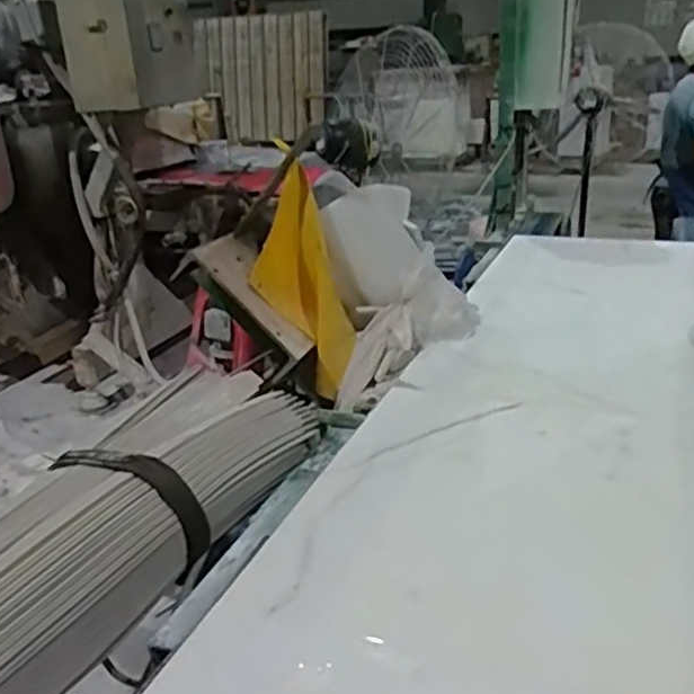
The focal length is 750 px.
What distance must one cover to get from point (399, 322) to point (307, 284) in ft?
0.667

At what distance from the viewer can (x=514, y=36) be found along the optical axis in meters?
2.408

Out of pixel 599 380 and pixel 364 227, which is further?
pixel 364 227

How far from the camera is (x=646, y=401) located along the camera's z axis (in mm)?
1255

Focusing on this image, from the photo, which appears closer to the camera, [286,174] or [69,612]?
[69,612]

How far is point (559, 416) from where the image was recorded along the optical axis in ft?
4.004

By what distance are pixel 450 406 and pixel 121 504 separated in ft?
1.784

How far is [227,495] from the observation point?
1.163 m

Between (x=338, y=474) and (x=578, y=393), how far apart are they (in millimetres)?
481

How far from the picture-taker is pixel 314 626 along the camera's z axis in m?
0.778

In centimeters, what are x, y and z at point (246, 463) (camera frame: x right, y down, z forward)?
(-16.0, 18.5, 119.0)

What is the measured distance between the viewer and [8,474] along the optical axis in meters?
2.480

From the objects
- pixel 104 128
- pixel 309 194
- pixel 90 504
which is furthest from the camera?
pixel 104 128

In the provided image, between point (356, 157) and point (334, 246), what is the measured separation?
2.987 feet

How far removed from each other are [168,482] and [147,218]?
6.349ft

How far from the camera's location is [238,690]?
2.298ft

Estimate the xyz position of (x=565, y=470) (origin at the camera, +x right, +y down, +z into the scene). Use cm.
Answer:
(31.2, 17.6, 107.7)

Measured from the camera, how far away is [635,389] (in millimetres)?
1298

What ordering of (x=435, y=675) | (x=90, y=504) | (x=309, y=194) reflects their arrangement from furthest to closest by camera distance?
(x=309, y=194), (x=90, y=504), (x=435, y=675)

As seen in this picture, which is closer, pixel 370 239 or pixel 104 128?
pixel 370 239

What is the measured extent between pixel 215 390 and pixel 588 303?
0.869 m

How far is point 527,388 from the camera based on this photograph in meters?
1.326

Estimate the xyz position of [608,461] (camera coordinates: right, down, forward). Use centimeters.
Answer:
(37.9, 16.5, 109.1)
